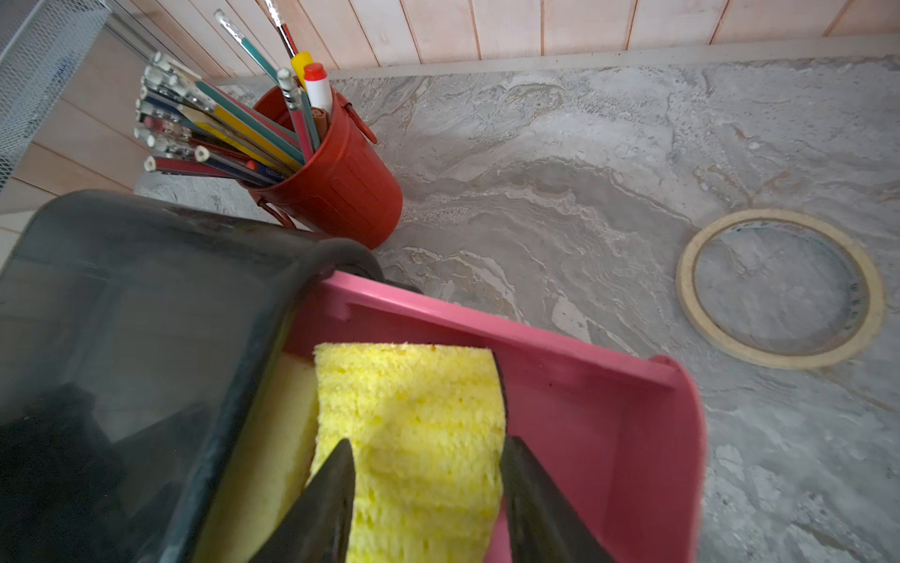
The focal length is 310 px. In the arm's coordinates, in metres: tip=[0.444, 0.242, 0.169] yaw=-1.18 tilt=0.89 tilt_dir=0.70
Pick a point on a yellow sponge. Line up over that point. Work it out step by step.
Yellow sponge: at (414, 391)
Spot straight below the gripper: (434, 457)
Gap right in the picture ≈ -0.006 m
Gap up in the picture ≈ 0.018 m
Picture right, in the arm's axes = (cos(yaw), sin(yaw)) = (cos(-1.18), sin(-1.18)) = (0.381, -0.925)
Picture up, in the arm's axes = (-sin(yaw), cos(yaw)) = (0.925, 0.381)
Move = gap right · picture right + gap up · picture up = -0.006 · (0.381, -0.925) + 0.018 · (0.925, 0.381) = (0.014, 0.012) m
Target = tip + move = (0.444, 0.242) + (0.014, 0.012) = (0.458, 0.254) m
Distance to move = √(0.014² + 0.012²) = 0.018 m
Already lined up (within 0.02 m)? 0.018 < 0.02, so yes
